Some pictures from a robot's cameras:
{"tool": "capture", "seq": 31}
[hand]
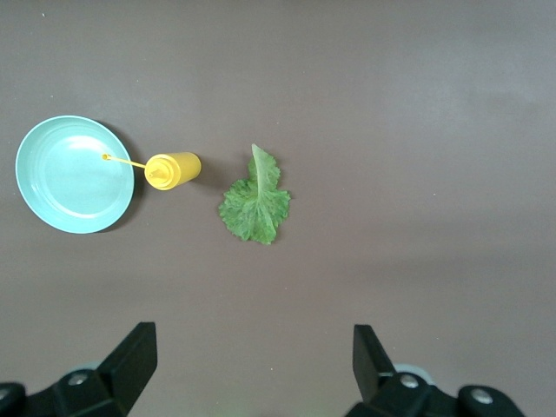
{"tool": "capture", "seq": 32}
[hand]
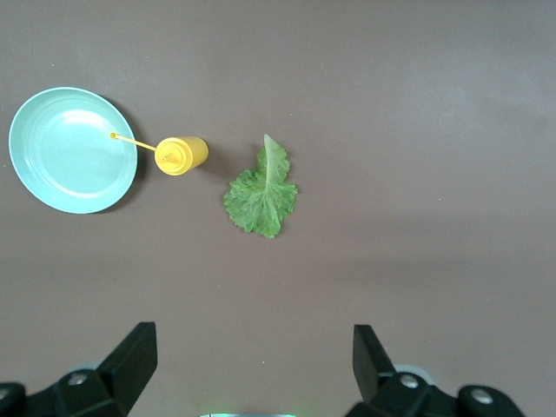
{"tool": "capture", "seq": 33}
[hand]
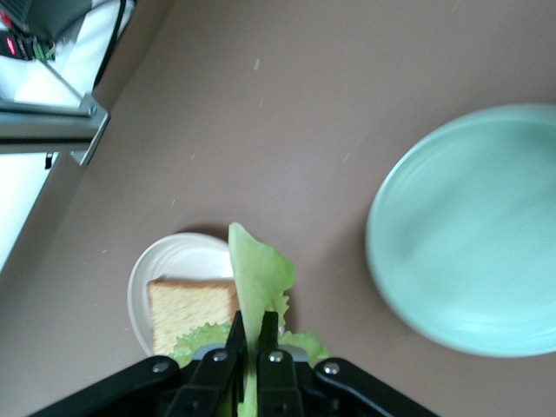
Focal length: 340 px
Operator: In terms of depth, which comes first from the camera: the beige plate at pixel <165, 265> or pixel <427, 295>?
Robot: pixel <427, 295>
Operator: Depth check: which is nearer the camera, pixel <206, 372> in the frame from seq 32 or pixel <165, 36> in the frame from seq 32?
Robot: pixel <165, 36> in the frame from seq 32
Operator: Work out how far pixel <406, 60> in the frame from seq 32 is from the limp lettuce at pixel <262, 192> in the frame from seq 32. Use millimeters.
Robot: Roughly 319 mm.
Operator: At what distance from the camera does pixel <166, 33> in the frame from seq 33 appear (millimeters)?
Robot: That's 351 mm.
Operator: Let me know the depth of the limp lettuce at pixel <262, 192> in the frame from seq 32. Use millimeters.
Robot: 564 mm, roughly.
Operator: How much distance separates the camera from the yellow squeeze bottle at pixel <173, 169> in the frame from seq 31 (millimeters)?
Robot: I'd estimate 442 mm.
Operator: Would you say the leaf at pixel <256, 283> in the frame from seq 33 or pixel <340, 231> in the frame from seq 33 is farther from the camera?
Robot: My answer is pixel <340, 231> in the frame from seq 33.
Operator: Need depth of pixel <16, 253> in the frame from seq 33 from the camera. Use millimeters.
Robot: I'd say 506 mm.
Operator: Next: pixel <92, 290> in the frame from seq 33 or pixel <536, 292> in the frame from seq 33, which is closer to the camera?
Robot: Pixel <536, 292> in the frame from seq 33 is the nearer one.
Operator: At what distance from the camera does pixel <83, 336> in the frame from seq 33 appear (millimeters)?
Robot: I'd estimate 490 mm.
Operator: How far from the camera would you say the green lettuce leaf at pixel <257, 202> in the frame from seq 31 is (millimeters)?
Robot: Roughly 578 mm from the viewpoint.
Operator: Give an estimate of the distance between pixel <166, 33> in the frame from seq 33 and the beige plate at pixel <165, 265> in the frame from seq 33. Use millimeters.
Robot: Best guess: 256 mm.
